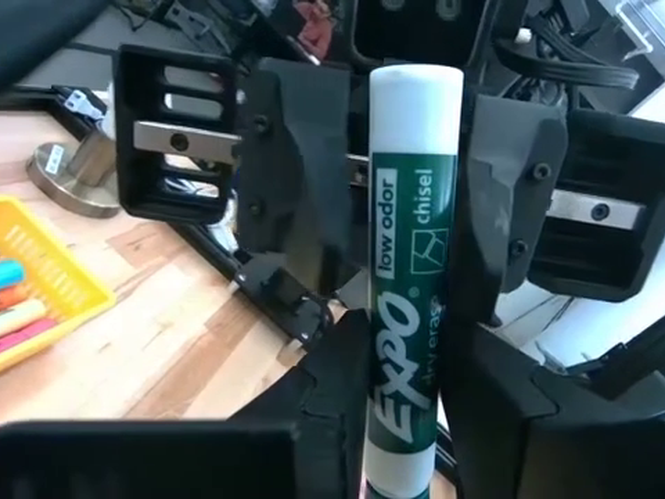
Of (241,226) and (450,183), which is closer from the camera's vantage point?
(450,183)

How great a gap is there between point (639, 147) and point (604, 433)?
138 millimetres

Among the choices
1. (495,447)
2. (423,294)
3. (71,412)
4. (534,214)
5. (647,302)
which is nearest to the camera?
(495,447)

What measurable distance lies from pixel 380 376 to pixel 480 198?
4.4 cm

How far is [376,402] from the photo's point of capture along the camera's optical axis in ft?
0.311

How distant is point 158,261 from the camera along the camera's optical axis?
514 mm

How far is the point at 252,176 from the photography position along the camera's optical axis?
139mm

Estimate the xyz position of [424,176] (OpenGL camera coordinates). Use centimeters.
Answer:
(1.7, 1.3, -8.2)

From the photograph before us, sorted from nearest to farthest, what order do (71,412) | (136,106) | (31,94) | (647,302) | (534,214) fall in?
(534,214), (136,106), (71,412), (31,94), (647,302)

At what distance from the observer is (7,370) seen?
0.319 meters

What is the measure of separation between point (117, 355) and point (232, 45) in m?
4.388

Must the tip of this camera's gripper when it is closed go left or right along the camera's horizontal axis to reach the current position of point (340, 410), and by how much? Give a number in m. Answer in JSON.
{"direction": "left", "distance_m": 0.017}

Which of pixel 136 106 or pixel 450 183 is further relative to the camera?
pixel 136 106

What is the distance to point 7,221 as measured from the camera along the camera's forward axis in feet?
1.149

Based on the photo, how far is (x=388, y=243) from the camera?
8.7cm

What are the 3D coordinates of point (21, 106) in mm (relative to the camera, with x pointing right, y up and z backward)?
(-350, 162, -530)

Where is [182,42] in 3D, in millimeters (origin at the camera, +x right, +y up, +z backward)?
(-1371, 1903, -4224)

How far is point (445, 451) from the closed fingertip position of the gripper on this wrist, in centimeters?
60.3

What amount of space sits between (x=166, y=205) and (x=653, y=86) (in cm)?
485.2

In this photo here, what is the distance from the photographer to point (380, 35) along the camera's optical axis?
0.157 meters

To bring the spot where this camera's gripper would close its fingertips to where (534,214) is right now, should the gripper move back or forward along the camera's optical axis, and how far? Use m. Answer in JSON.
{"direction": "forward", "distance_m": 0.026}

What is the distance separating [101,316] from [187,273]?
13.7cm

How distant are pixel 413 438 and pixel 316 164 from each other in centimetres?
6.4

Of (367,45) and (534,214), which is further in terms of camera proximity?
(367,45)

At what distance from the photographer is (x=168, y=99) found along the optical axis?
163mm

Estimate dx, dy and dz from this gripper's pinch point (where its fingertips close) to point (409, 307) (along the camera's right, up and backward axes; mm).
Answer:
(-3, 9, 20)

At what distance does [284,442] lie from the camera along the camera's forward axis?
35 mm
